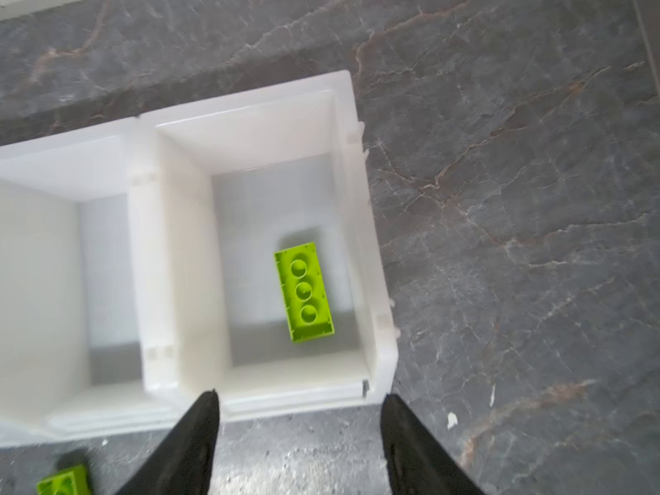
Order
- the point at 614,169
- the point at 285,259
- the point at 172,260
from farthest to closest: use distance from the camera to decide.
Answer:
the point at 614,169
the point at 285,259
the point at 172,260

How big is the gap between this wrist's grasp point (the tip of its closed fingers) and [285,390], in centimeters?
8.3

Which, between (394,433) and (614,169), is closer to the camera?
(394,433)

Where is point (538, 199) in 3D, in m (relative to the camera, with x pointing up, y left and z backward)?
(0.034, -0.154, -0.224)

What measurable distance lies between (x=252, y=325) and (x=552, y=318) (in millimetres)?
221

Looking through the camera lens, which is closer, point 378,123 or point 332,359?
point 332,359

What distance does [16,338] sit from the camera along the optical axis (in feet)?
0.51

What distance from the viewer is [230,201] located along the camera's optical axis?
0.712 ft

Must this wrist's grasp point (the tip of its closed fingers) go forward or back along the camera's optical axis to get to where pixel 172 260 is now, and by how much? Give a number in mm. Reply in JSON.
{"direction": "forward", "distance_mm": 48}

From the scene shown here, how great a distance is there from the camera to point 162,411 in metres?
0.17

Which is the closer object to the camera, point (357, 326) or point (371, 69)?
point (357, 326)

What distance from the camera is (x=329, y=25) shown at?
0.767 ft

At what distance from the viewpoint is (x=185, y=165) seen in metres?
0.17

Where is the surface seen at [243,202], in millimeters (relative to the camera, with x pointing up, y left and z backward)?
(34, 71, -217)

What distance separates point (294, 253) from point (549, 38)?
9.90 inches

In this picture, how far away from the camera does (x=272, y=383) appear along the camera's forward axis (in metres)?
0.17

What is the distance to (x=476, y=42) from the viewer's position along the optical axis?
0.23 m

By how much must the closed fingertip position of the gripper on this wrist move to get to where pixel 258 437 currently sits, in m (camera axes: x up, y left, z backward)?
(-0.087, 0.045, -0.116)

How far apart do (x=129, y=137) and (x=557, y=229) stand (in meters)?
0.29

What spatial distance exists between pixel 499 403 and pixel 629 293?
0.12m

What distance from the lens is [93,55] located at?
232mm

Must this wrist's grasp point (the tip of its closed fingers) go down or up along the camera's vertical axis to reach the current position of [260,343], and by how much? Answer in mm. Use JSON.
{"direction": "down", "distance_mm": 19}

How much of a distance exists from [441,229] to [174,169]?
19.1 cm

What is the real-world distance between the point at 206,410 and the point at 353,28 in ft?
0.89

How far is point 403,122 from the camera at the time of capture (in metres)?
0.23

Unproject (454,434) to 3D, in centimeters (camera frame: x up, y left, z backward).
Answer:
(-12.7, -8.9, -21.1)

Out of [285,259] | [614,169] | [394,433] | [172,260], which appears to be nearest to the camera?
[394,433]
